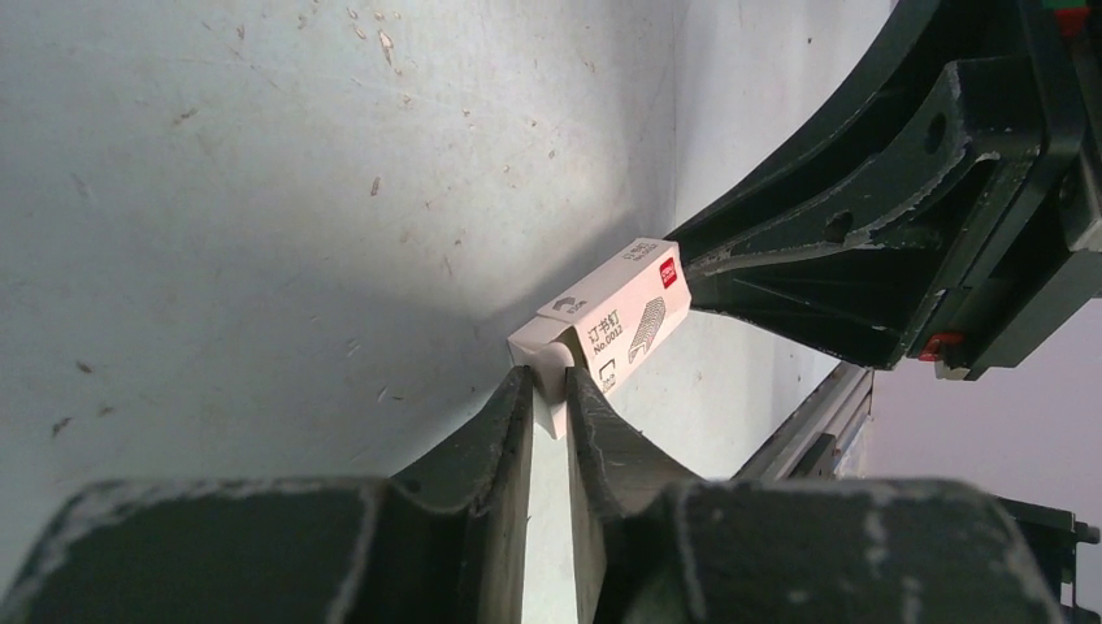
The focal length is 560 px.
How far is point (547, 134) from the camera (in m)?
0.156
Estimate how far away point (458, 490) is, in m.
0.073
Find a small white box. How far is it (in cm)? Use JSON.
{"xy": [606, 321], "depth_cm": 15.8}
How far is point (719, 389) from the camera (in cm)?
27.7
